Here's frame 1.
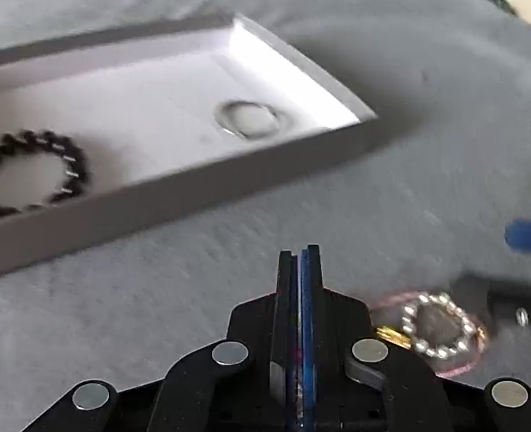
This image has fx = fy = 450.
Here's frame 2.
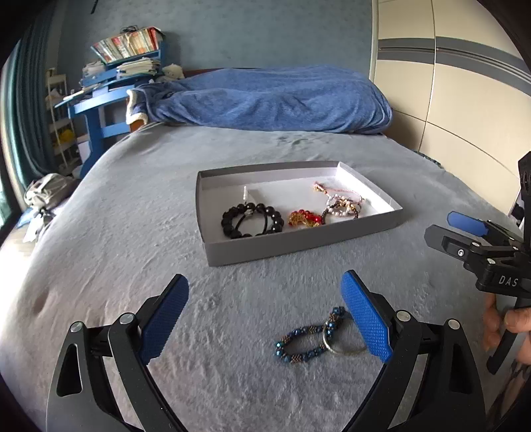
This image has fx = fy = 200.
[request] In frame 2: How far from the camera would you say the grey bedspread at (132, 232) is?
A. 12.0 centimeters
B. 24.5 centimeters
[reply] B
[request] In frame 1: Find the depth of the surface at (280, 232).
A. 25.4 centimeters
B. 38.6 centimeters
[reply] A
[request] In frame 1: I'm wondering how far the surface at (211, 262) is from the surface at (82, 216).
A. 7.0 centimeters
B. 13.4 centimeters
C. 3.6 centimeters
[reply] A
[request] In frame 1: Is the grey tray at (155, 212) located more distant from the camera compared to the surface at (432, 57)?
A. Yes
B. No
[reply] B
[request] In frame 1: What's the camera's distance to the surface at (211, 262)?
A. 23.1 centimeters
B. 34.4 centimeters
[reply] A
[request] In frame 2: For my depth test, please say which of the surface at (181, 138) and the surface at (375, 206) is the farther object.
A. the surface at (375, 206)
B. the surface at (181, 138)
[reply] B
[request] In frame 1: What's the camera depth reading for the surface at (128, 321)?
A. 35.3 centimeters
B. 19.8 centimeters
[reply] B
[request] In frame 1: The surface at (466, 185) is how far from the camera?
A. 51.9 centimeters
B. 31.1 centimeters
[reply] B
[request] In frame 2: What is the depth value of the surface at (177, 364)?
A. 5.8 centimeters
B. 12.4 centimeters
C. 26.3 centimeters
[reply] B
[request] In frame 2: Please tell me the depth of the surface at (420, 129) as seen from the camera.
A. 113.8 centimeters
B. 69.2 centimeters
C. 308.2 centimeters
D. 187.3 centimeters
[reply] A
